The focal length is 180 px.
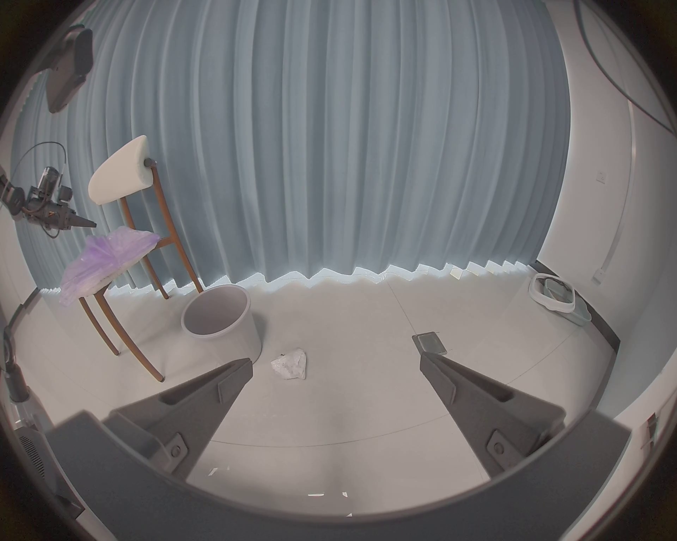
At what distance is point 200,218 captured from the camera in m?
0.745

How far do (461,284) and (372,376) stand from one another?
797 mm

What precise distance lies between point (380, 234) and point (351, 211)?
0.652 ft

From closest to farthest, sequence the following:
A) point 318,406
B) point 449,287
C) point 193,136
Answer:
1. point 318,406
2. point 193,136
3. point 449,287

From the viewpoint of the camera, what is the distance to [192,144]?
1.900 ft

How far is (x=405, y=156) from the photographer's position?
0.696 m

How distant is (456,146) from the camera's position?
2.168 feet

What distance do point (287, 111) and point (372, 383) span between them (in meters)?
1.071

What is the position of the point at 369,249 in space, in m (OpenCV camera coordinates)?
(0.171, -0.115, 0.954)

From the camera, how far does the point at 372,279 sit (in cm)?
100.8

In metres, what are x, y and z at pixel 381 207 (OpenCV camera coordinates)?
(0.211, -0.303, 0.824)

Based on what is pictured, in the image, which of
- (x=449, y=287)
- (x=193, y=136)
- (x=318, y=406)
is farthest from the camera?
(x=449, y=287)

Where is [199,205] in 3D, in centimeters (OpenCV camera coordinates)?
(-66.3, -31.6, 71.9)

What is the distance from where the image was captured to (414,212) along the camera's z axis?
857 millimetres

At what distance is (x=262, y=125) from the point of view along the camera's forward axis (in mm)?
572

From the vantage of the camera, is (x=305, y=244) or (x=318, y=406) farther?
(x=305, y=244)

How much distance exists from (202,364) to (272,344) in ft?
0.945

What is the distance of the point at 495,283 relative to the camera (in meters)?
0.964

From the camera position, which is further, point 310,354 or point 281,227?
point 281,227

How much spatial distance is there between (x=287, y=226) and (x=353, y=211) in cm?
33.7

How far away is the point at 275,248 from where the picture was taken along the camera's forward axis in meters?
0.885

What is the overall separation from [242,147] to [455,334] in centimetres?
119.9

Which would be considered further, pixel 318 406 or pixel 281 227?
pixel 281 227
